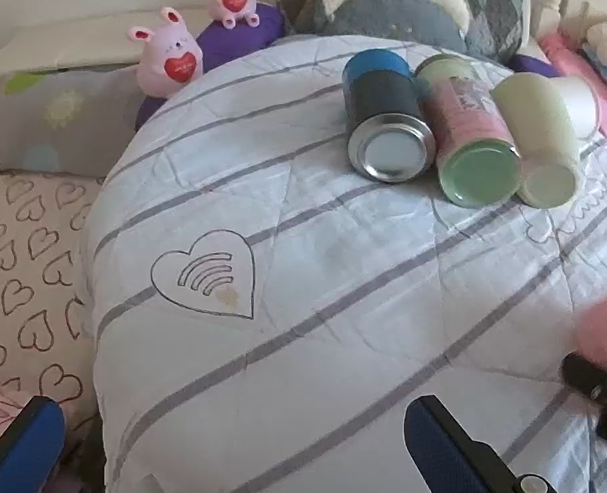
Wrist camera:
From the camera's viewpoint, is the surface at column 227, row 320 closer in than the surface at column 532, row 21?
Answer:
Yes.
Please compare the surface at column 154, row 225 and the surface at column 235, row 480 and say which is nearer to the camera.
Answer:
surface at column 235, row 480
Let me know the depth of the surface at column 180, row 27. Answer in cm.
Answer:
57.6
